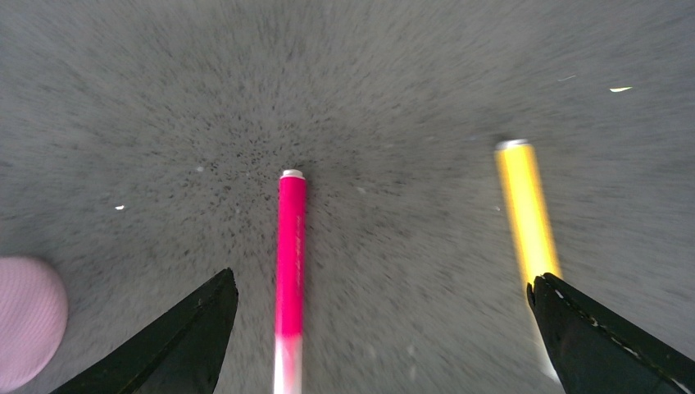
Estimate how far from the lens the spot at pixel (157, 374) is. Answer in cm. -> Estimated at 6.6 cm.
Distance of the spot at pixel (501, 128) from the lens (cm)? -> The depth is 23.9 cm.
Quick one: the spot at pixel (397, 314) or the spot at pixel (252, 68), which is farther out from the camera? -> The spot at pixel (252, 68) sits farther back.
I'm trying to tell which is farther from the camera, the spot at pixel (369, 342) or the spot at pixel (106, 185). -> The spot at pixel (106, 185), I'd say.
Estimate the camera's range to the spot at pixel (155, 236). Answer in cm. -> Close to 24.6 cm.
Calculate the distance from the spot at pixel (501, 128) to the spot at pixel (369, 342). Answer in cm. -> 15.4 cm
